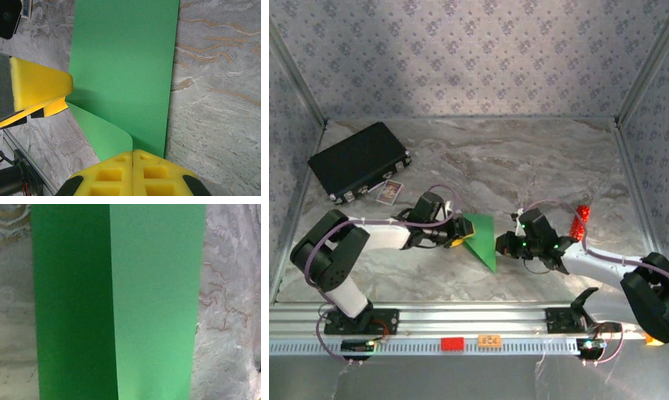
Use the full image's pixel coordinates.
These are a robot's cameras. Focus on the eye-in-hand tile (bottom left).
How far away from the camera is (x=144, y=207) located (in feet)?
0.340

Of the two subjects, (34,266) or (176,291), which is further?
(176,291)

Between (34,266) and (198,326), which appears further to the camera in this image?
(198,326)

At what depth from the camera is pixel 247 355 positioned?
0.890ft

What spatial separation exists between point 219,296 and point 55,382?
131 mm

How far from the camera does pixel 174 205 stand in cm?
12.1

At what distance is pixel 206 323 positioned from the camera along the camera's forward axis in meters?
0.179

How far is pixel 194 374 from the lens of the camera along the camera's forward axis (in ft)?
0.596

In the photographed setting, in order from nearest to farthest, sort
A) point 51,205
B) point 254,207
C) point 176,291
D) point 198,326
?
point 51,205 < point 176,291 < point 198,326 < point 254,207

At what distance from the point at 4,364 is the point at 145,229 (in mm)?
68

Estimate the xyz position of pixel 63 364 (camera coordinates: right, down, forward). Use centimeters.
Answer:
(-2.3, 2.2, 9.4)

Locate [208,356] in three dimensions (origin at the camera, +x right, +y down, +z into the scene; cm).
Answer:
(5.8, 4.0, 19.5)

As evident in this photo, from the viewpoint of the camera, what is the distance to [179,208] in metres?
0.126

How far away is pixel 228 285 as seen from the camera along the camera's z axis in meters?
0.192

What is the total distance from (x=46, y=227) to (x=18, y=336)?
3.3 centimetres

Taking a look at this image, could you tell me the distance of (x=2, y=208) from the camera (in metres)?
0.072

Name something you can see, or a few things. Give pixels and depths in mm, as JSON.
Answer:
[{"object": "paper", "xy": [76, 329], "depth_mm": 96}]

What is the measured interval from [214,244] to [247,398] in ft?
0.763
